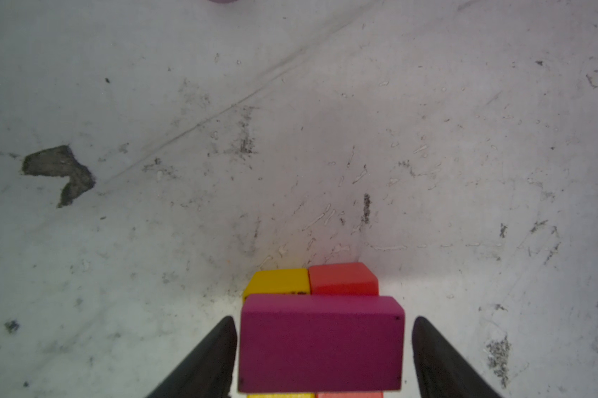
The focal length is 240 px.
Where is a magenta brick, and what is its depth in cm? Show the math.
Pixel: (317, 344)
Endpoints: (239, 343), (402, 346)
Apparent size = √((402 − 239)² + (346 − 343)²) = 163 px
Actual size ≈ 5.9 cm
Depth = focal length × actual size / apparent size = 240 × 5.9 / 163 = 8.7 cm
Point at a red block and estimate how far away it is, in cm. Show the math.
Pixel: (341, 279)
Endpoints: (309, 279), (377, 279)
Apparent size = 377 − 309 = 68 px
Actual size ≈ 3.0 cm
Depth = focal length × actual size / apparent size = 240 × 3.0 / 68 = 10.6 cm
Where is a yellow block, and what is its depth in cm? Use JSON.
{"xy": [279, 282], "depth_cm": 10.8}
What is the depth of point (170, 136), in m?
0.122
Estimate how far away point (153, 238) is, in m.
0.122
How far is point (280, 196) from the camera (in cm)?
12.9
